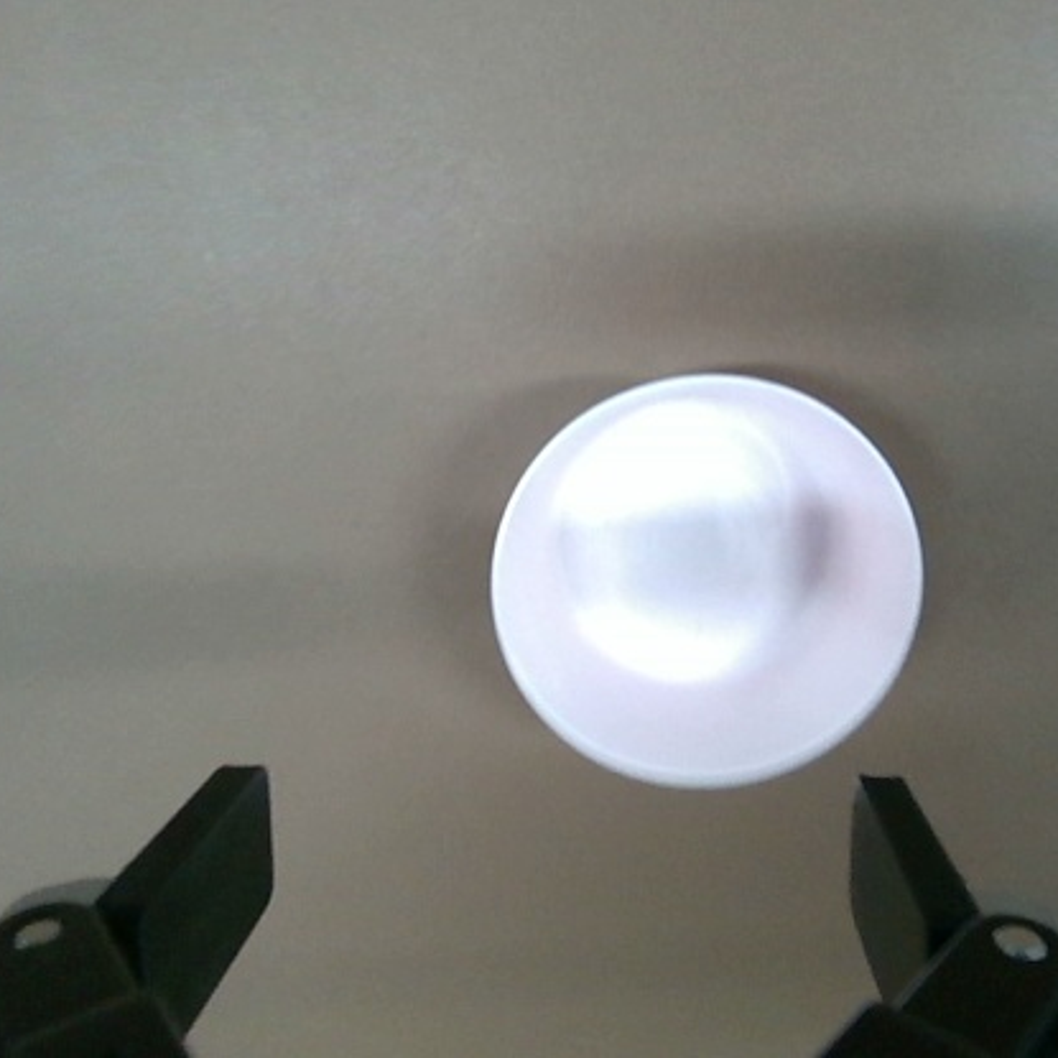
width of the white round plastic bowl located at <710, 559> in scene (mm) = 120
